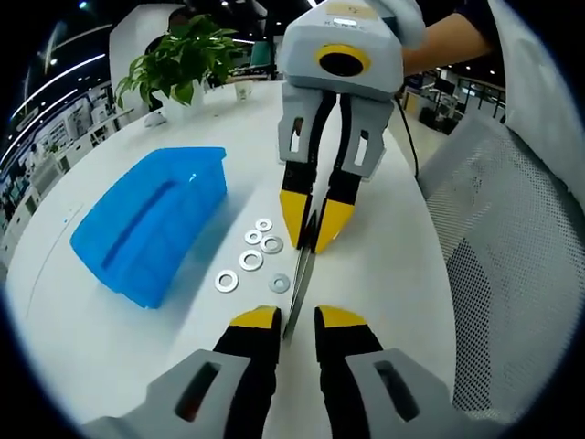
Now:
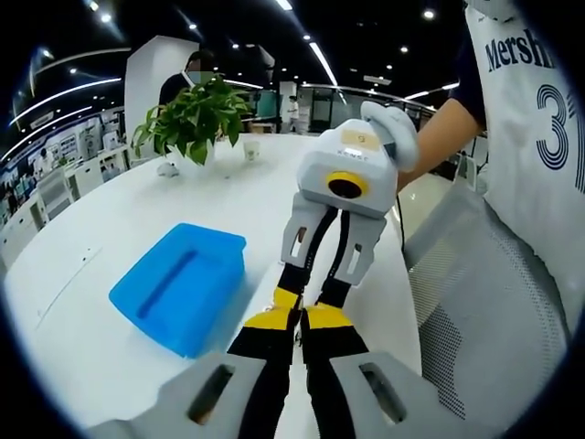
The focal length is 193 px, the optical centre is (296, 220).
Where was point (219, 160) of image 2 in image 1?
[209, 103]
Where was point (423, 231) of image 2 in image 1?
[438, 158]
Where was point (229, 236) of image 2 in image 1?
[207, 149]
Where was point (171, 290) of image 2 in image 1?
[141, 226]
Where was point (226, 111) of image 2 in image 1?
[213, 47]
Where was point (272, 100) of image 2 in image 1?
[266, 48]
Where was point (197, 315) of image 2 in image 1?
[155, 242]
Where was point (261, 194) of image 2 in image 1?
[252, 124]
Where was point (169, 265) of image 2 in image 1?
[142, 199]
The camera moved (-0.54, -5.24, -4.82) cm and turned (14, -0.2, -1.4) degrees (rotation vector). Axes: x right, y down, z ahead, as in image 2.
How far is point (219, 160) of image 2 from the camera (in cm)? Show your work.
In image 1: (209, 103)
Lens distortion: too large to triangulate
Depth by eye ≈ 78.0 cm
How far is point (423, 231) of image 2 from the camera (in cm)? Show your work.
In image 1: (438, 158)
Lens distortion: too large to triangulate
Depth by eye ≈ 29.1 cm
